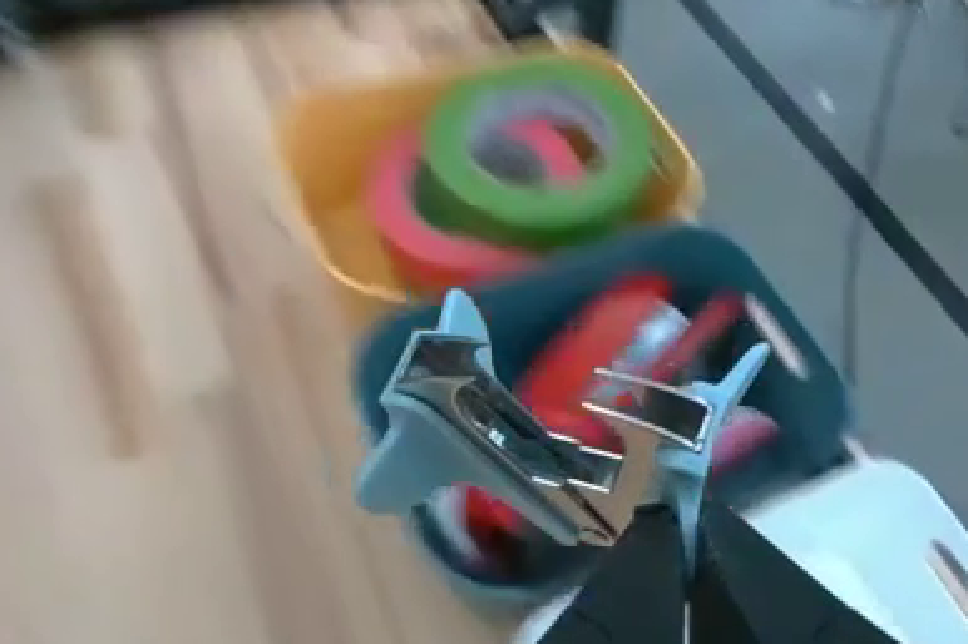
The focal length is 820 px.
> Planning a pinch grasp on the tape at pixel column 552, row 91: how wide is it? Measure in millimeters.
It's about 116 mm across.
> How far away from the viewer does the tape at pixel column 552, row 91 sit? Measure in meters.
It's roughly 0.454 m from the lens.
